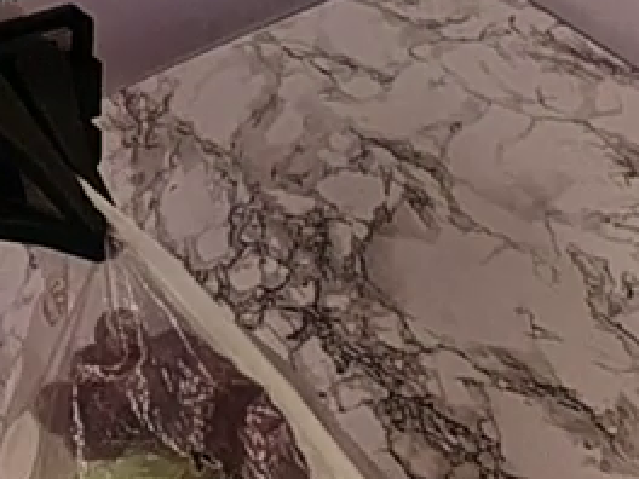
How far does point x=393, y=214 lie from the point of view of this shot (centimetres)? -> roughly 55.6 cm
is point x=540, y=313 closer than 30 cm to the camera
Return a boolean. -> false
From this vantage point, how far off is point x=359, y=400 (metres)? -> roughly 0.457 m
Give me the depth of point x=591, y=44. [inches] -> roughly 25.4 in
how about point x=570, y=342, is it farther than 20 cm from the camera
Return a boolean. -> true
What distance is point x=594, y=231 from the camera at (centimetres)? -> roughly 50.3 cm
